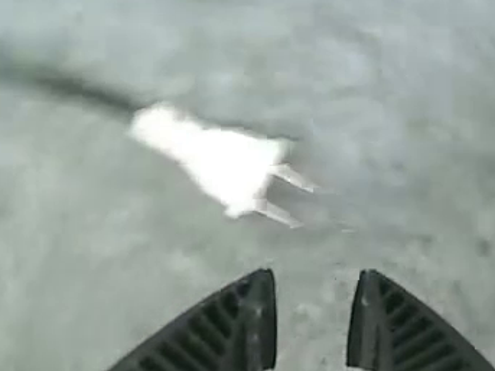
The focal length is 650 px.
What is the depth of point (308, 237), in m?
0.206
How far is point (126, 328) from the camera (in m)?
0.207
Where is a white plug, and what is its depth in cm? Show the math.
Location: (231, 162)
Edges: (211, 196), (231, 128)
Size in pixels = √((231 - 211)² + (196 - 128)²) = 71 px
True size ≈ 2.2 cm
Depth = focal length × true size / size in pixels = 650 × 2.2 / 71 = 20.1 cm
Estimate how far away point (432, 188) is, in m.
0.205
